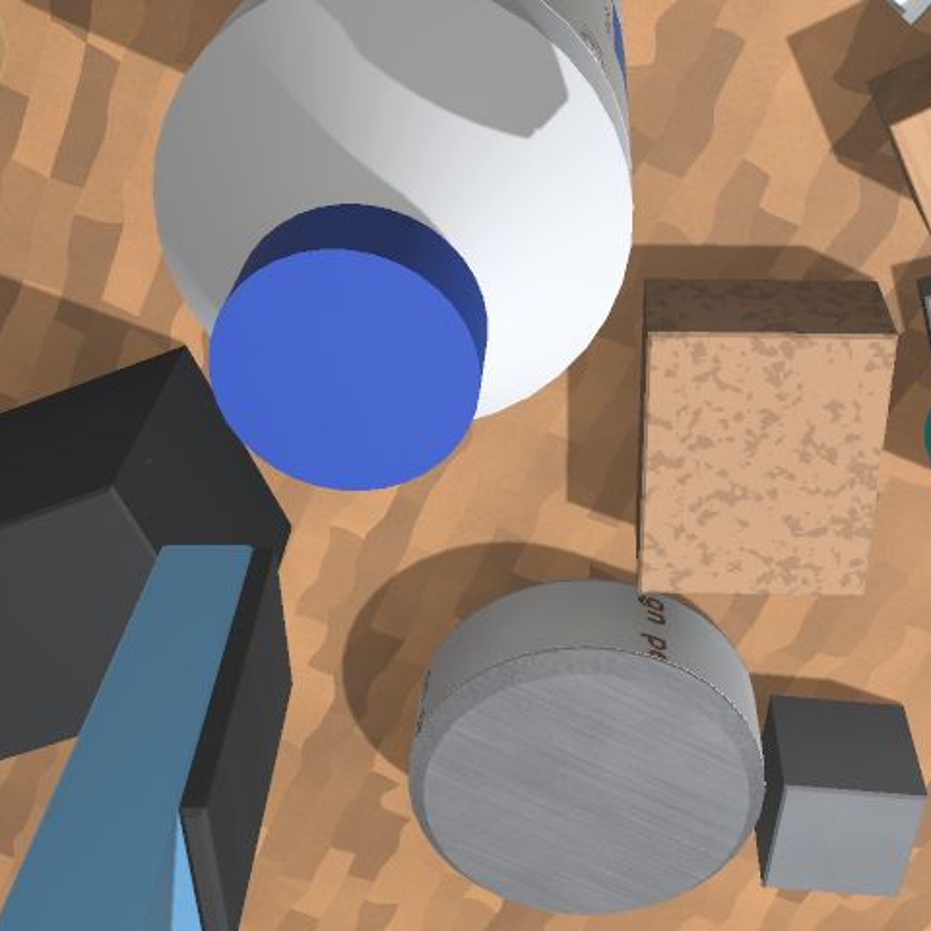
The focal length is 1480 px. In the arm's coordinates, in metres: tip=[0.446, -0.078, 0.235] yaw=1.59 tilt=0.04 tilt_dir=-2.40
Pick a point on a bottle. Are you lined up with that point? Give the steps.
Bottle: pixel (394, 218)
Going straight down, the gripper lands at: (628, 29)
Offset right in the image ≈ -0.029 m
Offset up in the image ≈ 0.016 m (measured parallel to the ground, though from here the point appears below the landing spot)
Image right, in the arm's axes = (cos(yaw), sin(yaw)) = (cos(1.59), sin(1.59)) = (-0.019, 1.000)
Image up, in the arm's axes = (-sin(yaw), cos(yaw)) = (-1.000, -0.019)
Move = offset right × image right + offset up × image up = -0.029 × (-0.019, 1.000) + 0.016 × (-1.000, -0.019) = (-0.015, -0.029) m
Goal = tip + move = (0.446, -0.078) + (-0.015, -0.029) = (0.431, -0.107) m
Length of the move = √((-0.015)² + (-0.029)²) = 0.033 m
Lined up (within 0.02 m)? 0.033 ≥ 0.02, so no
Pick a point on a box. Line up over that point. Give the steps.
Box: pixel (761, 435)
Going straight down, the gripper lands at: (628, 29)
Offset right in the image ≈ 0.029 m
Offset up in the image ≈ -0.076 m
Image right, in the arm's axes = (cos(yaw), sin(yaw)) = (cos(1.59), sin(1.59)) = (-0.019, 1.000)
Image up, in the arm's axes = (-sin(yaw), cos(yaw)) = (-1.000, -0.019)
Move = offset right × image right + offset up × image up = 0.029 × (-0.019, 1.000) + (-0.076) × (-1.000, -0.019) = (0.075, 0.030) m
Goal = tip + move = (0.446, -0.078) + (0.075, 0.030) = (0.521, -0.048) m
Length of the move = √(0.075² + 0.030²) = 0.081 m
Lined up before moving (within 0.02 m)? 0.081 ≥ 0.02, so no
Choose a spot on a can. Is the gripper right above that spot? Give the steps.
Can: pixel (586, 747)
Going straight down, the gripper lands at: (628, 29)
Offset right in the image ≈ -0.006 m
Offset up in the image ≈ -0.155 m
Image right, in the arm's axes = (cos(yaw), sin(yaw)) = (cos(1.59), sin(1.59)) = (-0.019, 1.000)
Image up, in the arm's axes = (-sin(yaw), cos(yaw)) = (-1.000, -0.019)
Move = offset right × image right + offset up × image up = -0.006 × (-0.019, 1.000) + (-0.155) × (-1.000, -0.019) = (0.155, -0.003) m
Goal = tip + move = (0.446, -0.078) + (0.155, -0.003) = (0.601, -0.081) m
Length of the move = √(0.155² + (-0.003)²) = 0.155 m
Lined up (within 0.02 m)? 0.155 ≥ 0.02, so no
